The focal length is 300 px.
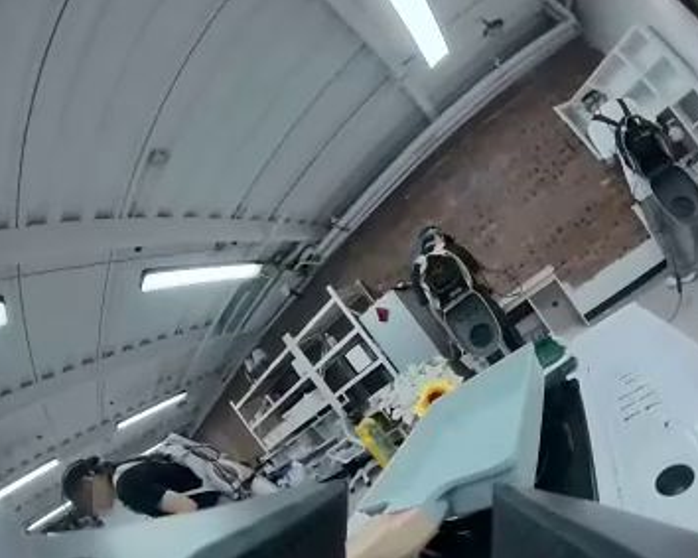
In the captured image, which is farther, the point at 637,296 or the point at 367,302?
the point at 367,302

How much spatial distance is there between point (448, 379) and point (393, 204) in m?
3.26

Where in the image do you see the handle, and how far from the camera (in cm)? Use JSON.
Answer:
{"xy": [462, 489], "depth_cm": 14.6}

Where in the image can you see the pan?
[472,430]

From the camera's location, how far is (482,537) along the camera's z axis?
150 millimetres

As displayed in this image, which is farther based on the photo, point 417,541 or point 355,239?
point 355,239

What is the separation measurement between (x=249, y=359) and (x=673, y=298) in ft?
16.75

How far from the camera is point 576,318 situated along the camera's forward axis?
2263 mm

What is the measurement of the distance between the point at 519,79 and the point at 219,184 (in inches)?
124.96

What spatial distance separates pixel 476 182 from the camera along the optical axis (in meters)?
3.08

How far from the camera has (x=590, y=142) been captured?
213.1 centimetres

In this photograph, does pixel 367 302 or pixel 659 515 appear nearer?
pixel 659 515

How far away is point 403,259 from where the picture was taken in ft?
11.90

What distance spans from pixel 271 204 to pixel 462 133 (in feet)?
7.21

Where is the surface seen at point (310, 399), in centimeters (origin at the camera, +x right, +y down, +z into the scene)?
(-54.0, 153.1, 369.0)

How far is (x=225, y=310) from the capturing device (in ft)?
13.48

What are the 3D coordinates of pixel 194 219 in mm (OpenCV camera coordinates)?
(-1378, -551, 2659)

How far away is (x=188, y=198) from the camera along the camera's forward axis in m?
2.45

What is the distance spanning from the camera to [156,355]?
11.918ft
